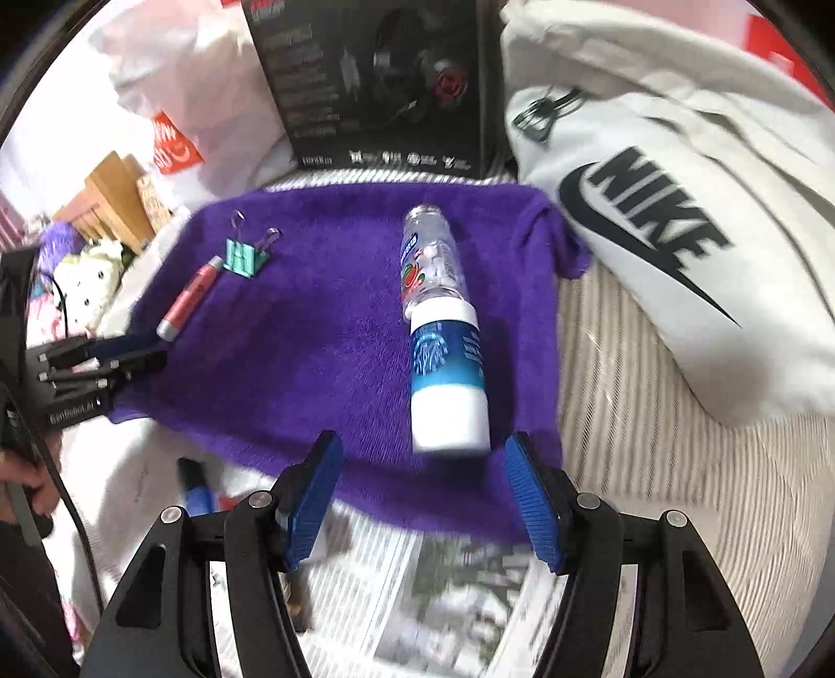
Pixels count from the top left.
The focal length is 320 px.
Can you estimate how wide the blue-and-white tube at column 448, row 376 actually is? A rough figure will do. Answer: Around 3 centimeters.
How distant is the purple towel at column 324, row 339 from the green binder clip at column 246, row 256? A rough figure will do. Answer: Around 11 centimeters.
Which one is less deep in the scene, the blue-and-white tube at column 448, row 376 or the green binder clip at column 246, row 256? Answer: The blue-and-white tube.
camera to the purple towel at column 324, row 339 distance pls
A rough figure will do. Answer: Around 20 centimeters.
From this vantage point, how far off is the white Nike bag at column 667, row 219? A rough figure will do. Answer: Around 13 centimeters.
